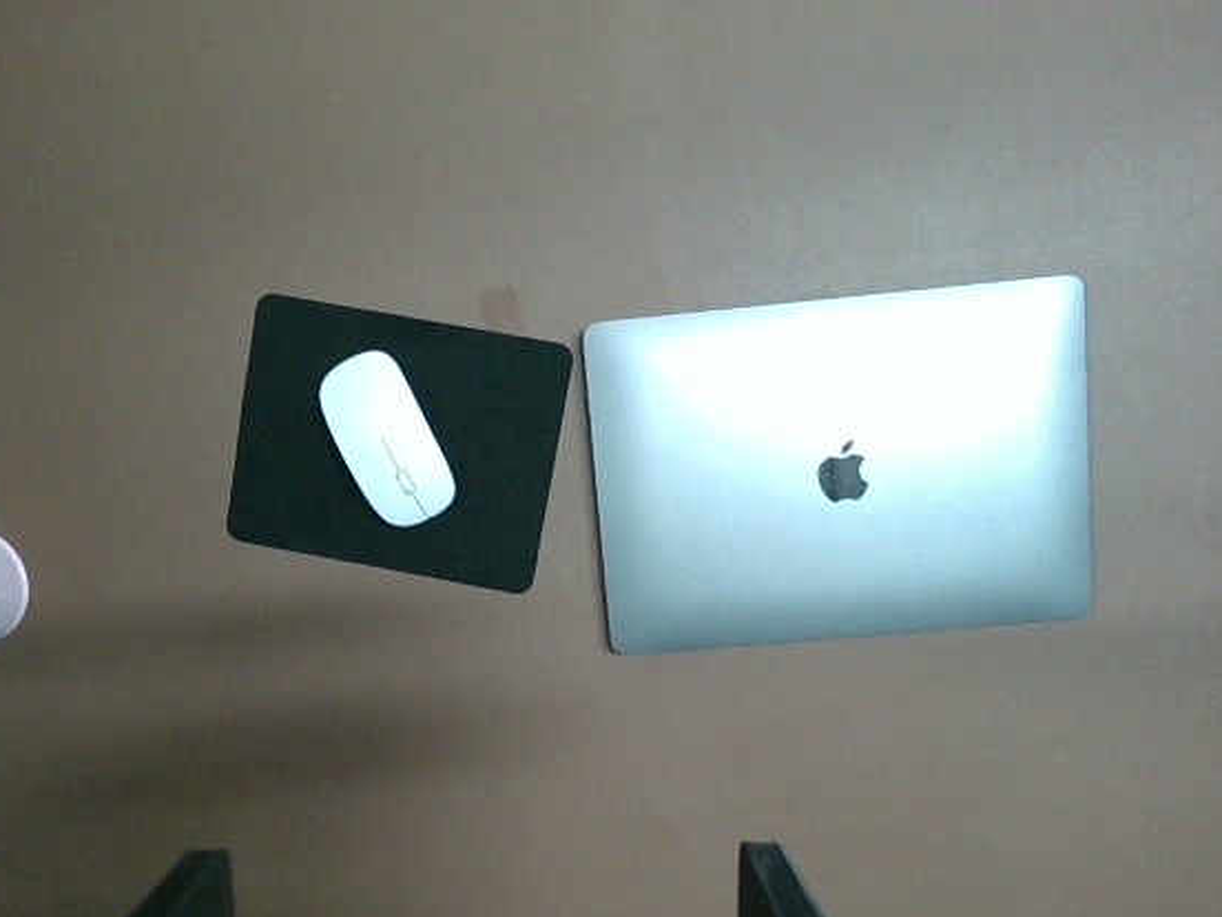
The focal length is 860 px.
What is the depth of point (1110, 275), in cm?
51.3
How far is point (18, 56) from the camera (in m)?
0.540
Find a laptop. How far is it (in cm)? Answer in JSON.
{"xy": [864, 464], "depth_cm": 53.1}
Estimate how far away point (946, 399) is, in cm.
52.3
